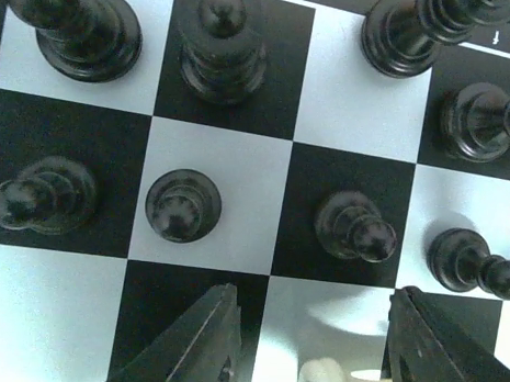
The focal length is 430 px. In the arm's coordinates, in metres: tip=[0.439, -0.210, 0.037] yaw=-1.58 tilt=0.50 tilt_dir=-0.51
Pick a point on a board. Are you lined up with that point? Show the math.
Board: pixel (60, 310)
Going straight down, the gripper lands at: (308, 304)
Offset right in the picture ≈ -0.053 m
Offset up in the picture ≈ 0.003 m
Picture right, in the arm's axes = (cos(yaw), sin(yaw)) = (cos(-1.58), sin(-1.58)) = (-0.009, -1.000)
Picture up, in the arm's axes = (-sin(yaw), cos(yaw)) = (1.000, -0.009)
Move = offset right × picture right + offset up × picture up = -0.053 × (-0.009, -1.000) + 0.003 × (1.000, -0.009) = (0.003, 0.053) m
New position = tip + move = (0.439, -0.210) + (0.003, 0.053) = (0.442, -0.157) m
Distance to move = √(0.003² + 0.053²) = 0.053 m
Lined up (within 0.02 m)? 0.053 ≥ 0.02, so no
